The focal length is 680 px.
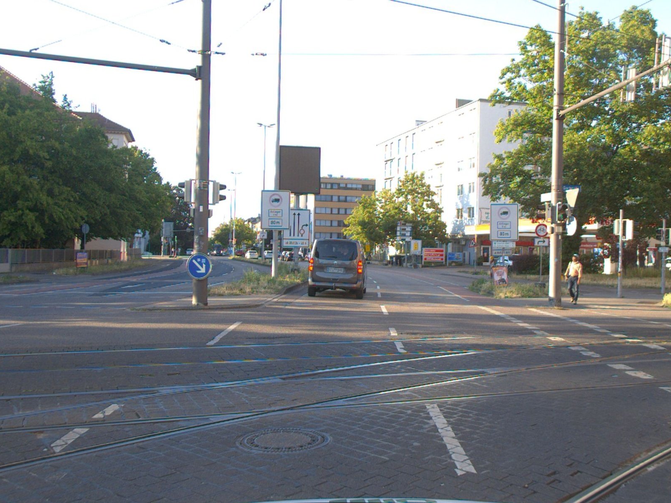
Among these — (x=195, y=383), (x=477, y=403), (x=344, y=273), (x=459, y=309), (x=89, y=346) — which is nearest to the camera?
(x=477, y=403)

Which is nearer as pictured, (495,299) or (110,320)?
(110,320)

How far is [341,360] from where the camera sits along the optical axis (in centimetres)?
997

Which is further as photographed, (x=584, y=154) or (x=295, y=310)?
(x=584, y=154)

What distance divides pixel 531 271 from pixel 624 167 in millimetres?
15076

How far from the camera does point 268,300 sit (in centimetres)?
2059

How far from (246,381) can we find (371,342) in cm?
438

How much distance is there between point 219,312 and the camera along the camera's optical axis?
16733 millimetres

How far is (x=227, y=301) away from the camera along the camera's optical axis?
2059 cm

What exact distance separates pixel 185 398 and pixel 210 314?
9.04 meters

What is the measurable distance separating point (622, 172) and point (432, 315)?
77.9ft

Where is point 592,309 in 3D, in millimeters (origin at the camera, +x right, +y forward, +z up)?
(8325, 21791, -1811)

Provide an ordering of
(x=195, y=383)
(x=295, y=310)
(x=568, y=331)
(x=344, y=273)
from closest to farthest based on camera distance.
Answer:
(x=195, y=383), (x=568, y=331), (x=295, y=310), (x=344, y=273)

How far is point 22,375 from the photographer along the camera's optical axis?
8.57m

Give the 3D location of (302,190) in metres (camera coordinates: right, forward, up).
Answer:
(-1.95, 40.22, 3.46)

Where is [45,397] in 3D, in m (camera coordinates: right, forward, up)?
(-3.10, 7.31, -1.49)

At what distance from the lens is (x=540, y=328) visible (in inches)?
582

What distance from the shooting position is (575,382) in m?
8.35

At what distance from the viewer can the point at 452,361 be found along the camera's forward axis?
1016cm

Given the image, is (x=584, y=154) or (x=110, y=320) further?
(x=584, y=154)

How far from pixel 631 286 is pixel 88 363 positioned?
33.3 m

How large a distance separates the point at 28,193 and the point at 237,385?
3993cm

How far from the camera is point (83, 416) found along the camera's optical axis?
6.37 m
